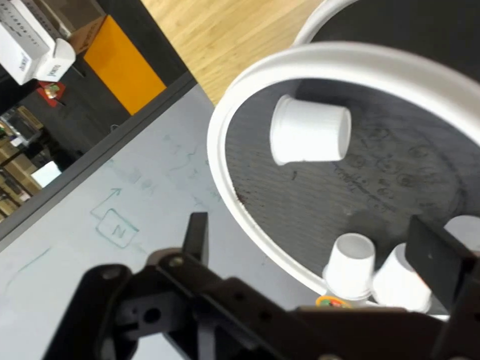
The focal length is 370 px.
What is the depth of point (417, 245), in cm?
15.0
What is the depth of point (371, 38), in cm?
37.6
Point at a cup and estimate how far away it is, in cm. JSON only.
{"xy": [351, 267], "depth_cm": 33.2}
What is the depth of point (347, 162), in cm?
29.0
